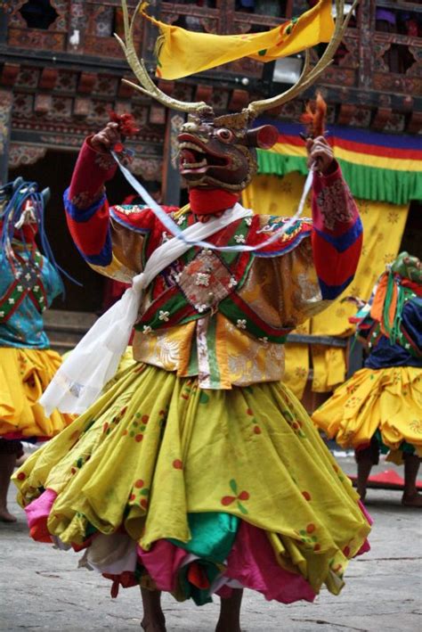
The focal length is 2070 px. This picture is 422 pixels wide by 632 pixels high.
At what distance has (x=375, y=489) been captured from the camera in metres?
16.2

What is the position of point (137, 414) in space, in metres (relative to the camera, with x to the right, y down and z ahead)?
(-0.22, 0.29, 6.13)

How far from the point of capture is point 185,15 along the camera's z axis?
67.2 ft

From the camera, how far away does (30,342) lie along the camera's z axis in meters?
11.3

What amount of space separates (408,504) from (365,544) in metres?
7.65

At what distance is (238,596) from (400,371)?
773 cm

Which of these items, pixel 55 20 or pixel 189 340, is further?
pixel 55 20

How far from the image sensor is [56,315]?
75.9 ft

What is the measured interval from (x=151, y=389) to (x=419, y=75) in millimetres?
15656

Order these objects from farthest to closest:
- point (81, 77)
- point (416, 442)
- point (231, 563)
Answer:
point (81, 77), point (416, 442), point (231, 563)

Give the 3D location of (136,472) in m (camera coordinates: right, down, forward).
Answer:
(-0.21, 0.45, 5.90)

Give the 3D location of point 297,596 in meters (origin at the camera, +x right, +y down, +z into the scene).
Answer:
(0.25, 0.80, 5.88)

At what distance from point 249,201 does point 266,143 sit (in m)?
14.2

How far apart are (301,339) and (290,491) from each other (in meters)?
15.2

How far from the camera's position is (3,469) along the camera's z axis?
10739mm

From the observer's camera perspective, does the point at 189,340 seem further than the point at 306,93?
No

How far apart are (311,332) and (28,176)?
13.0ft

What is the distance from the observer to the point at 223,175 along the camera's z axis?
21.2 feet

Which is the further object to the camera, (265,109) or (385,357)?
(385,357)

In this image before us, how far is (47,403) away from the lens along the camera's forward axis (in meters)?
6.93

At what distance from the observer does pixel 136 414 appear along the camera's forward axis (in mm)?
6132

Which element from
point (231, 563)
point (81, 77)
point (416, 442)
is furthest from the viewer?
point (81, 77)

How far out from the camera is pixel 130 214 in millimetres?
6632
